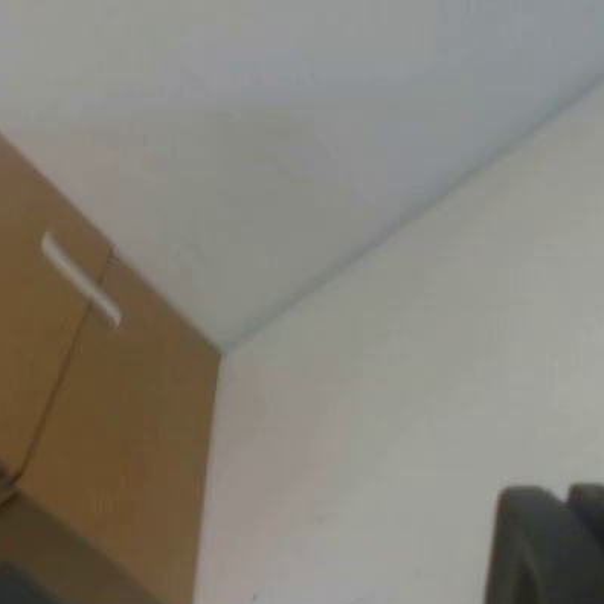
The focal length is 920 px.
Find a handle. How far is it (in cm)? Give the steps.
Position in the image: (72, 273)
Edge pixels: (43, 239), (120, 322)
Span in pixels = √((120 - 43)² + (322 - 239)²) = 113 px
Physical span ≈ 8.6 cm
Distance = focal length · physical span / span in pixels = 920 · 8.6 / 113 = 70.0 cm
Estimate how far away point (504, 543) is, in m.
0.111
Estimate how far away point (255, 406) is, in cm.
73.5
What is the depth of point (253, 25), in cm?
71.0
